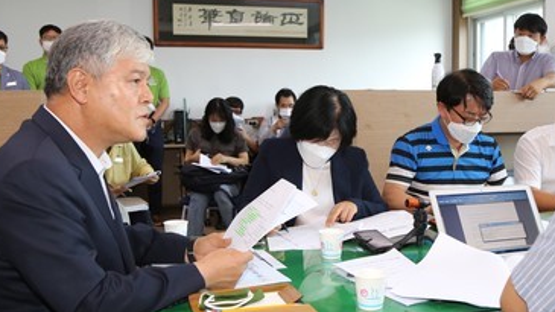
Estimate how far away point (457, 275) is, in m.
1.466
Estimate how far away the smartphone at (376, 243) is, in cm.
178.7
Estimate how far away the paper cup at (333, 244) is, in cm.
169.5
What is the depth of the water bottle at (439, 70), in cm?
379.5
